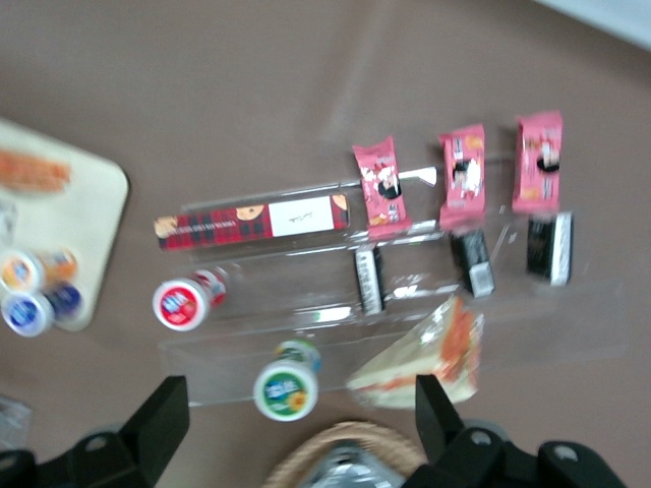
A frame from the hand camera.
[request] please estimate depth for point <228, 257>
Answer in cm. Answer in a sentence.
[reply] Point <228, 257> lies at roughly 58.6 centimeters from the camera.
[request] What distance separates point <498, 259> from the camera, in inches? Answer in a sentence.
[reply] Relative to the camera, point <498, 259> sits at a depth of 22.4 inches.
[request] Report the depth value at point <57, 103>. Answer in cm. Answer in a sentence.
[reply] Point <57, 103> has a depth from the camera of 58.5 centimeters.
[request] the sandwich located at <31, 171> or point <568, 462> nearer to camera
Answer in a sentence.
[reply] From the camera's viewpoint, the closer of the sandwich located at <31, 171> and point <568, 462> is point <568, 462>.
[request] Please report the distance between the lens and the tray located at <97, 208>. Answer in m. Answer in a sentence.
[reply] The camera is separated from the tray located at <97, 208> by 0.593 meters.
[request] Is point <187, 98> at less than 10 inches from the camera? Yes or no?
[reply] no
